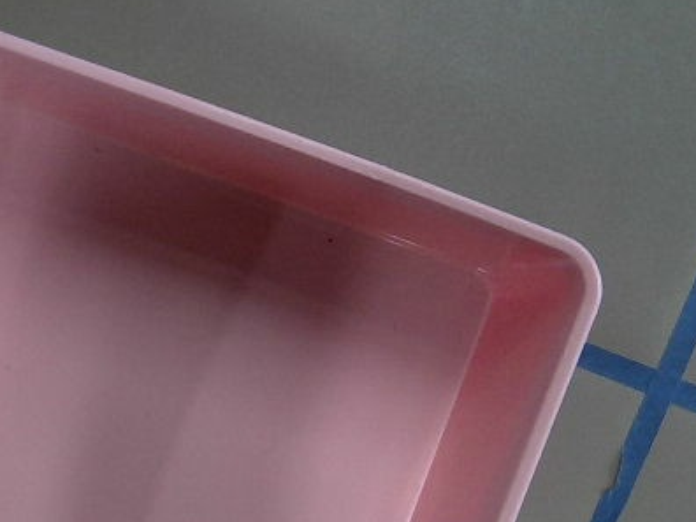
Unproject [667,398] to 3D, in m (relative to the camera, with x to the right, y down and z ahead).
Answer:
(0.127, 0.055, 0.324)

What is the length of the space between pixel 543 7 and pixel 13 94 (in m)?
0.206

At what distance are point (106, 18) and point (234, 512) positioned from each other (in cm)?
20.5

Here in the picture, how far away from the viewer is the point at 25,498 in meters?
0.323

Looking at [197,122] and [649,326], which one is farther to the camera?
[649,326]

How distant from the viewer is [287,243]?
324 mm

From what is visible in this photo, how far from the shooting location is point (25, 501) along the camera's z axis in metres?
0.323

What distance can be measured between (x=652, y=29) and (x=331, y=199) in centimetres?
14.8

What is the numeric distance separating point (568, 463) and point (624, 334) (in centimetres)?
5.6

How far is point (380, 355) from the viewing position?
1.060 feet

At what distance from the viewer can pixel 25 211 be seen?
1.067 feet

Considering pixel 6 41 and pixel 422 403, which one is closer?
pixel 6 41

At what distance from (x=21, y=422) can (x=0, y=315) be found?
0.146 ft

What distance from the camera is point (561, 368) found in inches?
8.71

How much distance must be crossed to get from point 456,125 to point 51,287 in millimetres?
174

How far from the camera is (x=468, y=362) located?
32.3 centimetres

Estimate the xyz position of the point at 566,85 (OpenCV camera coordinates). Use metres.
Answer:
(0.086, -0.069, 0.327)

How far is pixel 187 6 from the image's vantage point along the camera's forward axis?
32.9 cm

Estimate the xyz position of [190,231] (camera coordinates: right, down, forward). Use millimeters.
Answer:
(-63, -12, 325)

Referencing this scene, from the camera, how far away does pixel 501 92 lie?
0.327m

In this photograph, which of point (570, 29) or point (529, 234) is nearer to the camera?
point (529, 234)
